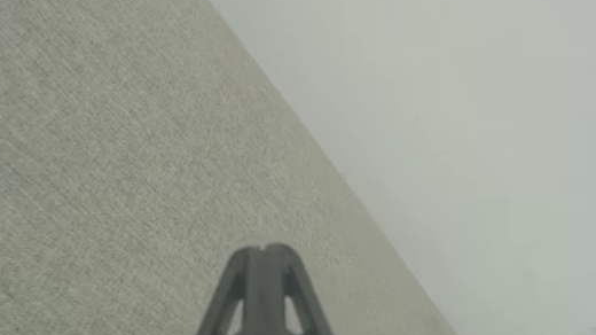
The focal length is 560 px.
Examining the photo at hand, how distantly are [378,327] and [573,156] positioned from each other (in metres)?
0.416

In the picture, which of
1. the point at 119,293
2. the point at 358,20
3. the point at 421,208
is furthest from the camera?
the point at 421,208

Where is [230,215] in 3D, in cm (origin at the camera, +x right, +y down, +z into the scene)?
(-3.5, 2.5, 29.3)

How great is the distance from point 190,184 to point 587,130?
0.545 m

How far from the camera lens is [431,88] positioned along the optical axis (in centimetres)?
64.8

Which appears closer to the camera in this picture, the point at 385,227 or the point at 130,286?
the point at 130,286

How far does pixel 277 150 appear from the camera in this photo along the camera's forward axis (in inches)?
15.20

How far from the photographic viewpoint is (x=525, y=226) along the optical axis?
740 mm

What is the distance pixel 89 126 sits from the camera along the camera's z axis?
235 mm

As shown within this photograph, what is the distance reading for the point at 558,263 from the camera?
767mm

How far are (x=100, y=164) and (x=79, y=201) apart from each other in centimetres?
2.3

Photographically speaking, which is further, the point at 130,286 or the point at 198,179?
the point at 198,179

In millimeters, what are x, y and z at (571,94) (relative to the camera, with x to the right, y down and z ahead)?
(304, -81, 636)

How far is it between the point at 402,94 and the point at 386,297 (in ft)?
0.954

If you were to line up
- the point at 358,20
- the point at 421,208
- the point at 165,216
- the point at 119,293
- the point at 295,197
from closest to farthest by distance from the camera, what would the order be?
1. the point at 119,293
2. the point at 165,216
3. the point at 295,197
4. the point at 358,20
5. the point at 421,208

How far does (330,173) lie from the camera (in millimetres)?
462

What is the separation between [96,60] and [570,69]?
1.740 ft

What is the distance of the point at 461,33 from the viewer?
0.612m

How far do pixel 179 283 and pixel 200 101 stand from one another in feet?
0.411

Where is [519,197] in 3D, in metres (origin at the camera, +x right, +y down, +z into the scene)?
(0.281, 0.038, 0.715)

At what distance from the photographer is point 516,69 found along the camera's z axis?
627 millimetres

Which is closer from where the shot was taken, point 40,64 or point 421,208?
point 40,64

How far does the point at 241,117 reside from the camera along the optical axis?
36.3cm
